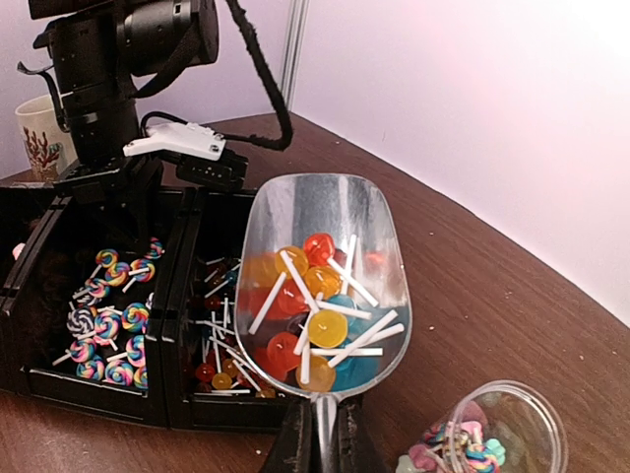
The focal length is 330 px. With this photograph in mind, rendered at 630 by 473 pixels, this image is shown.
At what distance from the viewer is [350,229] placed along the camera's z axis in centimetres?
14.2

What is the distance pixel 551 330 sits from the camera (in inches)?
13.86

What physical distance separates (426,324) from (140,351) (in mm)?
275

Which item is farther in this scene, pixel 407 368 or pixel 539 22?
pixel 539 22

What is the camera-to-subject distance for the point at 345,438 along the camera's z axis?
0.069 meters

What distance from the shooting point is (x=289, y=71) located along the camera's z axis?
0.787 metres

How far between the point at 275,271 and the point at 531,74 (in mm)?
532

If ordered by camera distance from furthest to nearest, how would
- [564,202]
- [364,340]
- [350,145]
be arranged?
[350,145] → [564,202] → [364,340]

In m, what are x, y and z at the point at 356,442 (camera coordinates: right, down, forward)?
(0.008, 0.048, 0.066)

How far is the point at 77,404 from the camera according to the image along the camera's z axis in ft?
0.513

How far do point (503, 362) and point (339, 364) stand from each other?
0.294 meters

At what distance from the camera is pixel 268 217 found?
137 millimetres

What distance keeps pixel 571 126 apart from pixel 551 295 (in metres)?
0.262

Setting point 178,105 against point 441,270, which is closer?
point 441,270

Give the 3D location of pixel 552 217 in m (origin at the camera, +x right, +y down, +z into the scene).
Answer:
(0.385, -0.028, 0.461)

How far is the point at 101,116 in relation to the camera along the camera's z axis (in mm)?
186

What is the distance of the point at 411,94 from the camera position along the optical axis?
58.8cm

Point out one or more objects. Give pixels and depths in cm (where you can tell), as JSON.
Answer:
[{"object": "small clear cup", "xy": [492, 434]}, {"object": "scoop", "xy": [326, 209], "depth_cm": 14.5}]
